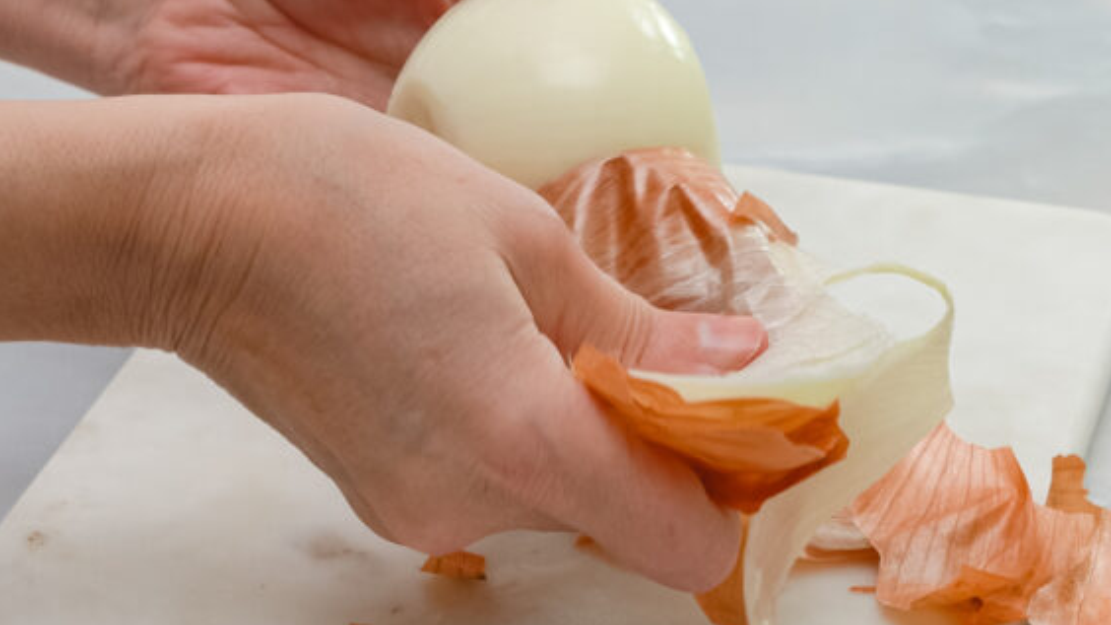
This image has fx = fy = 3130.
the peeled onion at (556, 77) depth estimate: 0.670 m.
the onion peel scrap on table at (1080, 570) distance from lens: 0.649 m.
